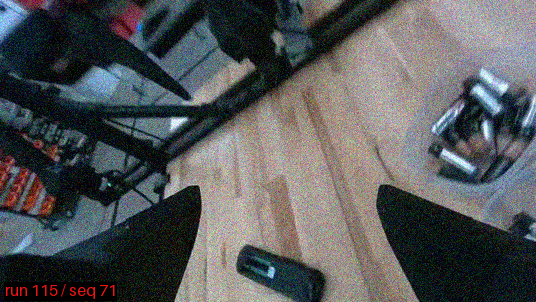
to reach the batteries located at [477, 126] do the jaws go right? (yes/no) Yes.
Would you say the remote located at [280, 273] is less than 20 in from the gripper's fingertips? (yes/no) Yes.
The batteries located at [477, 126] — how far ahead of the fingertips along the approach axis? 6.9 in.
